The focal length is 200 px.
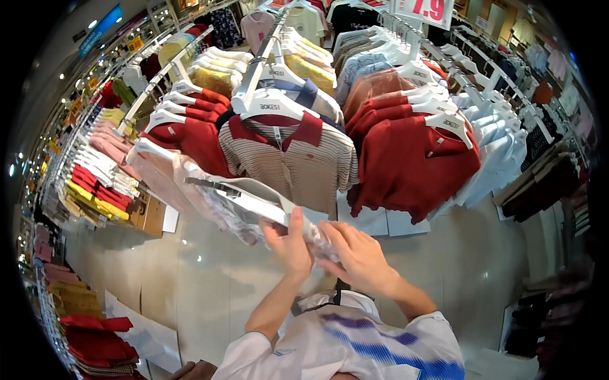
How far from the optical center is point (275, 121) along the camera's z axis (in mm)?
478

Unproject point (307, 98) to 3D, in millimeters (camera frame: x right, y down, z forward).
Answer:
(-1, -280, 529)

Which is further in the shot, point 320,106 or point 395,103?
point 320,106

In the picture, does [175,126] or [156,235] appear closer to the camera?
[175,126]

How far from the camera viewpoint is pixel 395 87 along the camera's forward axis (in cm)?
52.5

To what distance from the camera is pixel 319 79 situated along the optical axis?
574 mm

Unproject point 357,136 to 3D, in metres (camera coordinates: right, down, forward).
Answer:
(0.139, -0.164, 0.528)

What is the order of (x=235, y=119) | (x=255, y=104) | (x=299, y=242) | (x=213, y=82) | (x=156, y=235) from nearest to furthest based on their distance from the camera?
(x=299, y=242) → (x=255, y=104) → (x=235, y=119) → (x=213, y=82) → (x=156, y=235)

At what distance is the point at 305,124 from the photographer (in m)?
0.429

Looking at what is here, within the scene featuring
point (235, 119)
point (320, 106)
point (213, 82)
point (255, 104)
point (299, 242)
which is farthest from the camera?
point (213, 82)

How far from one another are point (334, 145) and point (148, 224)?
1.989 meters

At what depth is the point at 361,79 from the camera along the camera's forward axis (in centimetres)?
54.3

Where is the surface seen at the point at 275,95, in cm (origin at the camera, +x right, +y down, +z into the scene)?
(-7.4, -22.3, 40.0)

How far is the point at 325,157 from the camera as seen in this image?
1.700ft

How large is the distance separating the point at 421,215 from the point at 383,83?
2.073ft

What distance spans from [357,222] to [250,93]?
5.136 ft

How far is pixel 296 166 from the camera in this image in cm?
62.3

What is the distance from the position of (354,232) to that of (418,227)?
157.9cm

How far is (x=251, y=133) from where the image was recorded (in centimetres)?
50.3

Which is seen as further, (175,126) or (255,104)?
(175,126)

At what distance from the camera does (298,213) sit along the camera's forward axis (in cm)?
28.4

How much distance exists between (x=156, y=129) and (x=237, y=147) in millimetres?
332

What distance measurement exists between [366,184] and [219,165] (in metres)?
0.527
